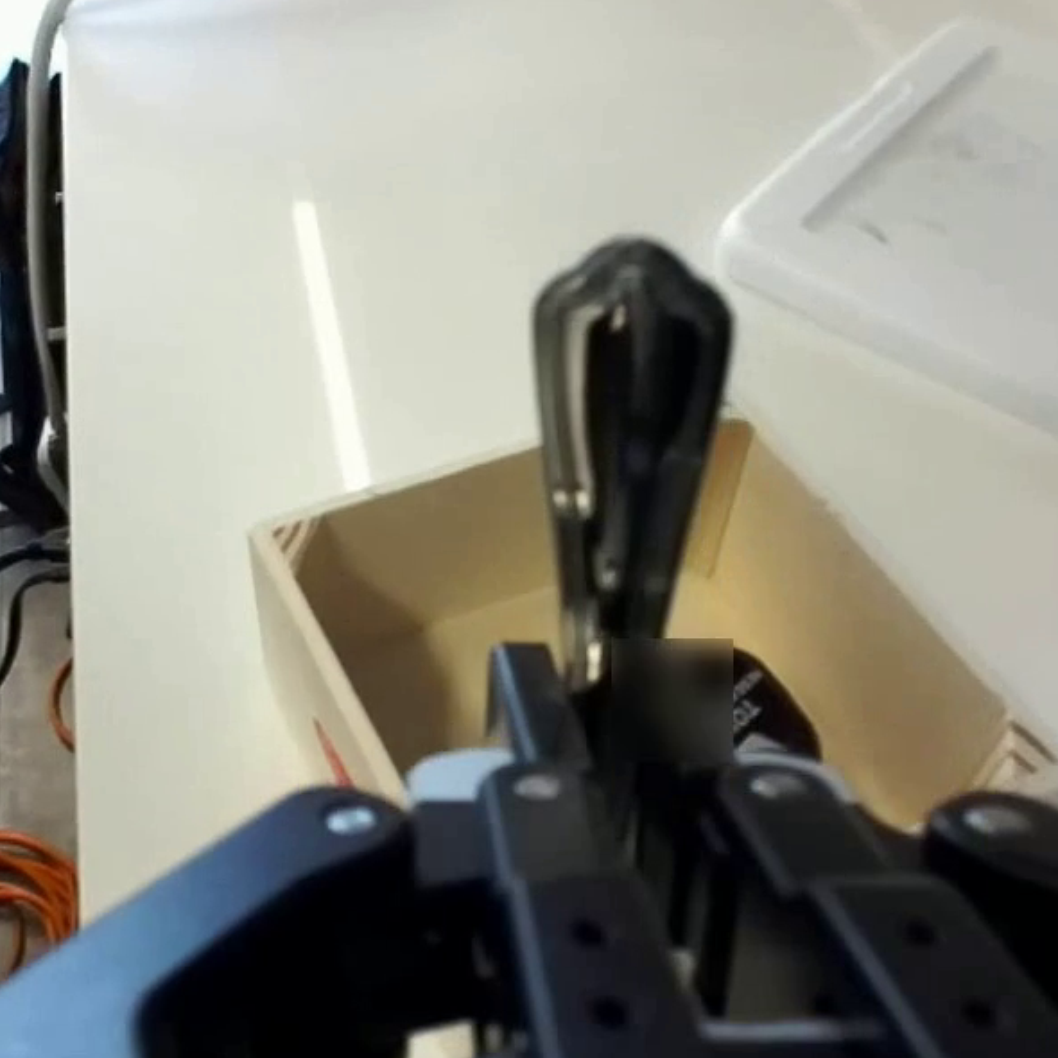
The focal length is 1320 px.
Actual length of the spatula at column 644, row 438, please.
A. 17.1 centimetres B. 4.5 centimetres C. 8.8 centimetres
B. 4.5 centimetres
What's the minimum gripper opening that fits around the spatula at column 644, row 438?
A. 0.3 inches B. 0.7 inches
B. 0.7 inches
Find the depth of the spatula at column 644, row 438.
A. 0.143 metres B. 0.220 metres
A. 0.143 metres
